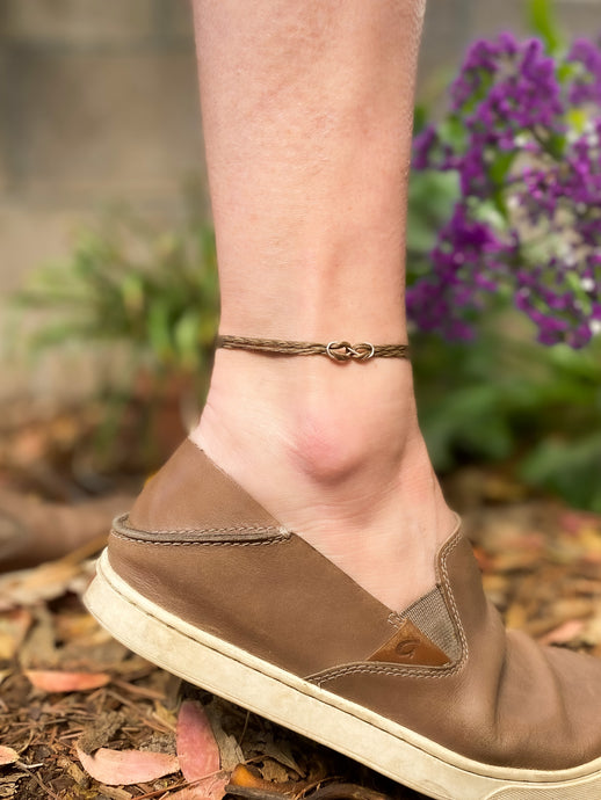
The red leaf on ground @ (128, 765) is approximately 0.5 inches in width.
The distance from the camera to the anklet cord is 18.5 inches.
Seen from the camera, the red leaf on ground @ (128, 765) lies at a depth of 19.1 inches.
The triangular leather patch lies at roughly 18.8 inches from the camera.
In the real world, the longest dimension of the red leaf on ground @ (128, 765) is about 1.5 inches.
